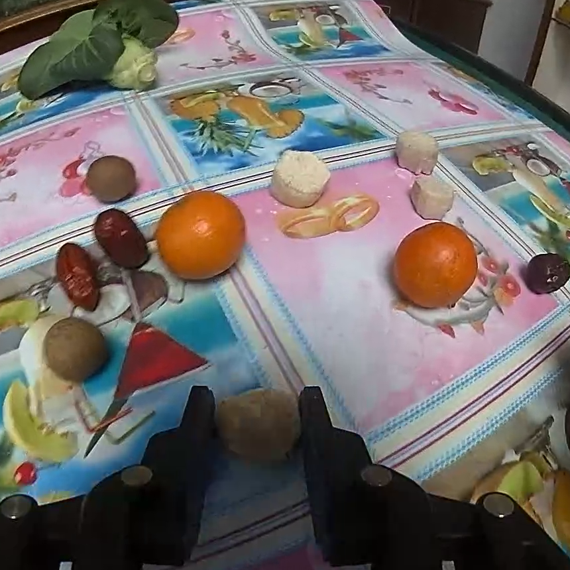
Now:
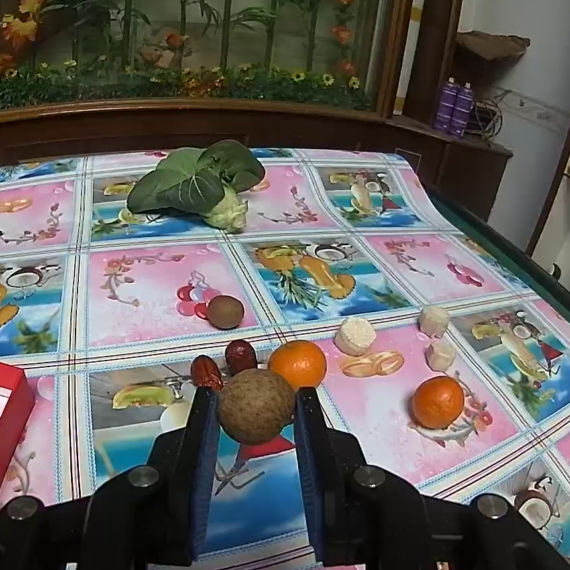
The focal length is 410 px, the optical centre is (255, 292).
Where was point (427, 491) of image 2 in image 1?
[434, 414]
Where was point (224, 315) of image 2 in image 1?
[106, 181]
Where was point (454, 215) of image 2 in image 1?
[431, 45]
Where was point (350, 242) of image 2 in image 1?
[298, 75]
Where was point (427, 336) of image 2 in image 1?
[410, 172]
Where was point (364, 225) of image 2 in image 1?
[316, 58]
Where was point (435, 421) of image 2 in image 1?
[433, 295]
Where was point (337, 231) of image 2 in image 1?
[280, 67]
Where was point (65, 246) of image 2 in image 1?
out of view
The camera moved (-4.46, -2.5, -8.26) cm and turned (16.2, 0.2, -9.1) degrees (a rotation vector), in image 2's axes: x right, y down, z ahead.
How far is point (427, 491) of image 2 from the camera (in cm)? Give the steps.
In image 1: (434, 414)
Lens distortion: too large to triangulate
Estimated depth: about 18.7 cm
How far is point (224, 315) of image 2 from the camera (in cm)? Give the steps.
In image 1: (106, 181)
Lens distortion: too large to triangulate
Estimated depth: about 26.8 cm
